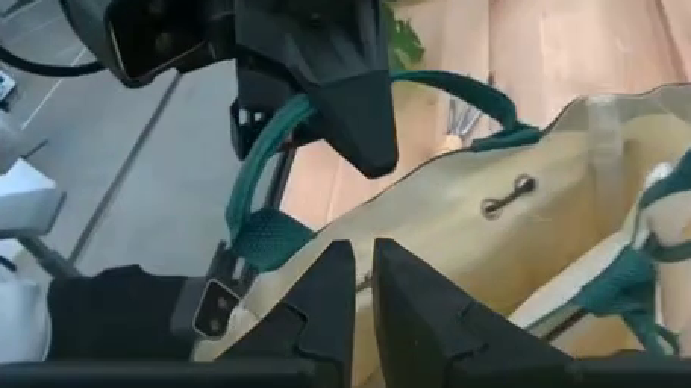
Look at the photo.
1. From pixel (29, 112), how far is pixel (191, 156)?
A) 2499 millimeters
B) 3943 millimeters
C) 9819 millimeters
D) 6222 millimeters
A)
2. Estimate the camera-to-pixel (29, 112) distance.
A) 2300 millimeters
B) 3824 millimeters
B)
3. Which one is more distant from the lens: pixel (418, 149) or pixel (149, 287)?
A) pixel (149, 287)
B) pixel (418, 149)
A)
